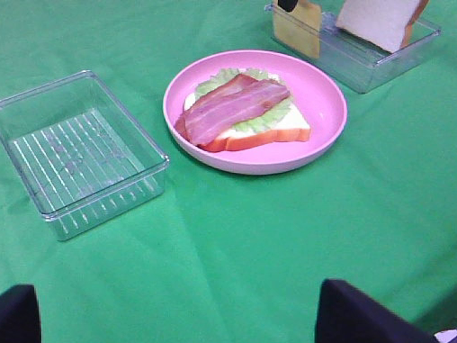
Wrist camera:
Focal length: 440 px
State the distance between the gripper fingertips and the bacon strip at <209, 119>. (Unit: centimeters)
40.3 cm
